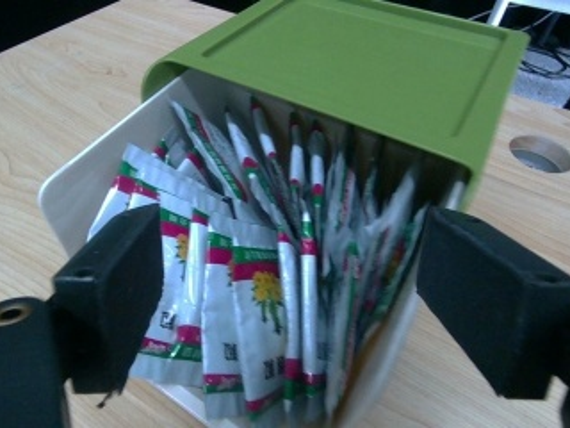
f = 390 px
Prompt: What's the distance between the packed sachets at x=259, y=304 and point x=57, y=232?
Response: 8.7cm

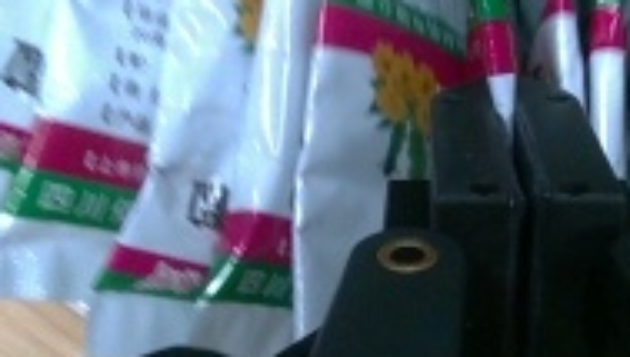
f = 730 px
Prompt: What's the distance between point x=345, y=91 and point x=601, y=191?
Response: 5.0cm

